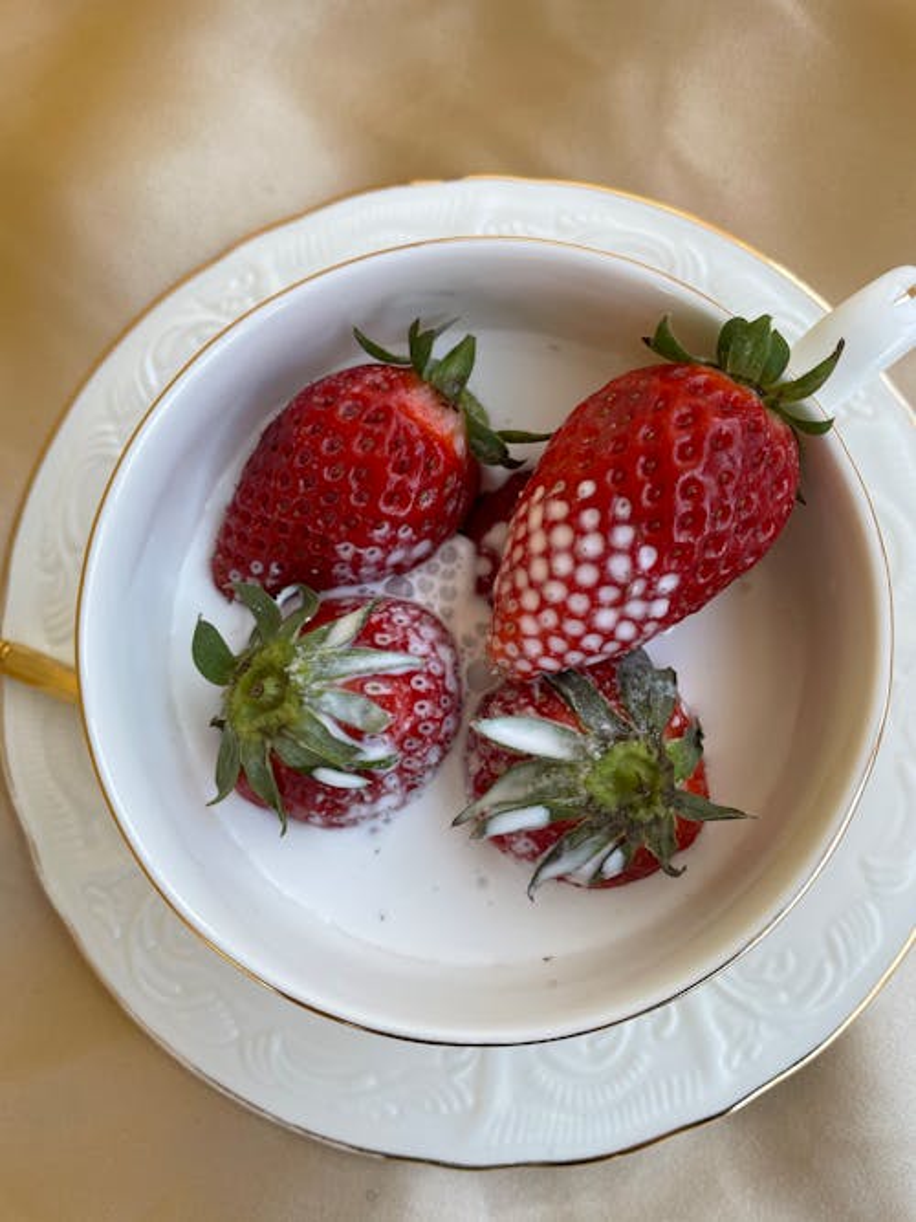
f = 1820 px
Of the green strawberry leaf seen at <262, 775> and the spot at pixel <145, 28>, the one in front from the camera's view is the green strawberry leaf seen at <262, 775>.
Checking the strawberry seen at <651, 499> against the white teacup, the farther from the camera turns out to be the white teacup.
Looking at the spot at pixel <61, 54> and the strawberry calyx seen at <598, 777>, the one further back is the spot at pixel <61, 54>.
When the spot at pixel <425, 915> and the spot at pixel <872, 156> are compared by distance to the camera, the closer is the spot at pixel <425, 915>.
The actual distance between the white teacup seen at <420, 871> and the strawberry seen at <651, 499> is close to 0.06 m.
